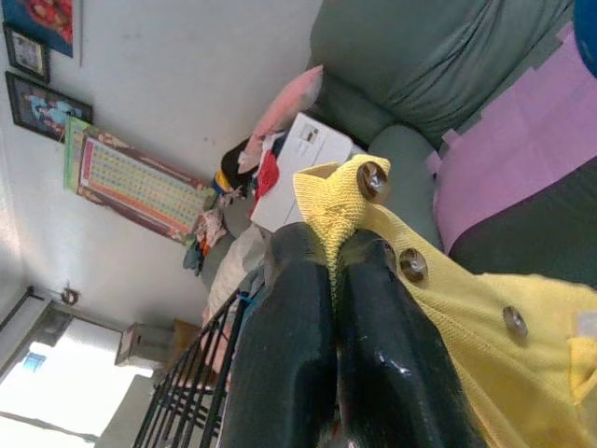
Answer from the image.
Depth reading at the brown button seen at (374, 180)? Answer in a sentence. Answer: Seen from the camera, the brown button seen at (374, 180) lies at a depth of 9.2 centimeters.
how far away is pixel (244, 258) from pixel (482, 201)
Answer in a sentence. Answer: In the real scene, pixel (482, 201) and pixel (244, 258) are separated by 76.8 centimeters, point to point.
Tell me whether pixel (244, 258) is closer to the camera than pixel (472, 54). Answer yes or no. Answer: No
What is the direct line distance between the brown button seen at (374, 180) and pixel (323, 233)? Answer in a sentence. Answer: The segment joining the brown button seen at (374, 180) and pixel (323, 233) has a length of 1.8 centimeters.
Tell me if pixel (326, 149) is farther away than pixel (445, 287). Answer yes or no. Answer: Yes
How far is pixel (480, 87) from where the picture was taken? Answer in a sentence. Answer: In camera coordinates, pixel (480, 87) has a depth of 106.5 centimeters.
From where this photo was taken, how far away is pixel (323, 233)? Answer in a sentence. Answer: Pixel (323, 233) lies at roughly 9.0 centimeters from the camera.
